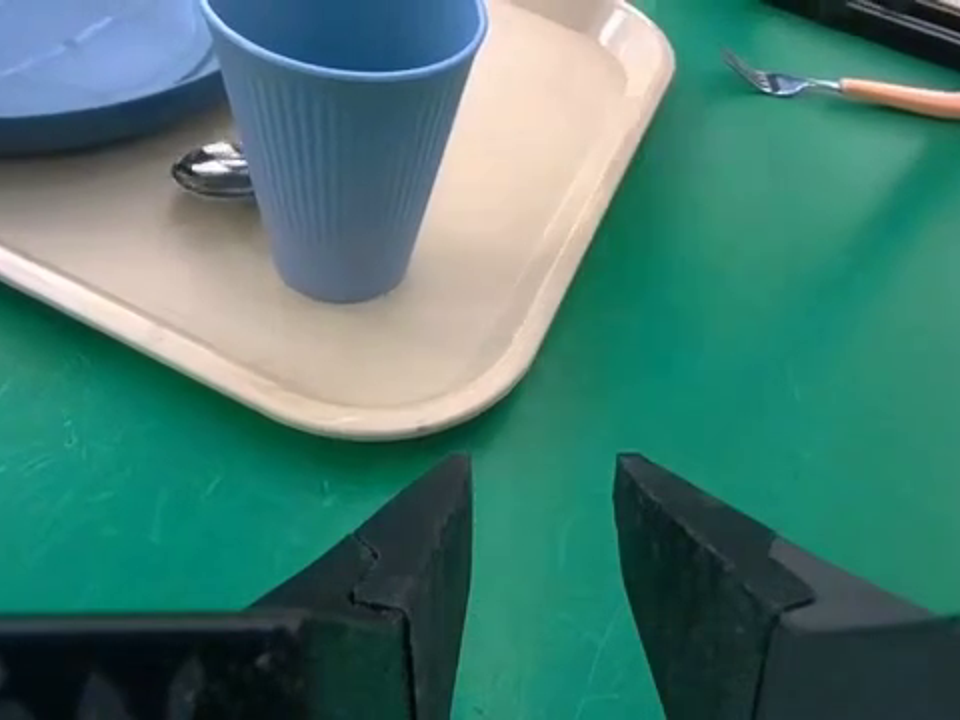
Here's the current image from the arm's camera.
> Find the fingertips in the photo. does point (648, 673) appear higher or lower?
lower
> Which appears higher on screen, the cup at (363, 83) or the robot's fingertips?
the cup at (363, 83)
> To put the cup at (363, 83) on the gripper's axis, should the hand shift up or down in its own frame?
up
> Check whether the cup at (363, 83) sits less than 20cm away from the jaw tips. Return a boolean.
true
